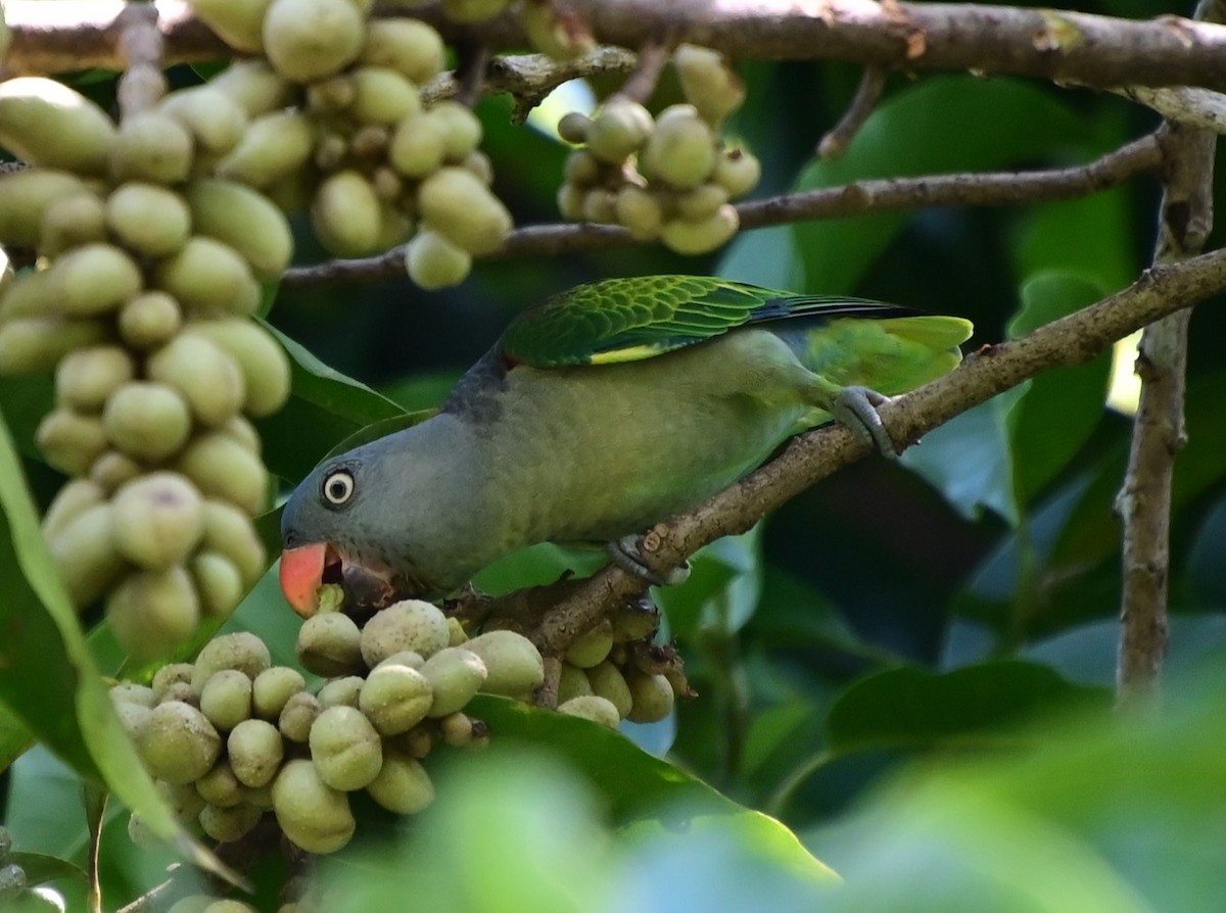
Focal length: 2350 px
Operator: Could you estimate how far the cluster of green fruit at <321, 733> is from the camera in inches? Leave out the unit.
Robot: 19.3
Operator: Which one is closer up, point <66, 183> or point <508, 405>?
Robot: point <66, 183>
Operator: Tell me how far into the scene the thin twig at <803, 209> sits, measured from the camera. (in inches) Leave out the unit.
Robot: 26.6
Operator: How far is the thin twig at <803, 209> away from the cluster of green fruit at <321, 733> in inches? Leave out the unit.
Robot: 10.0
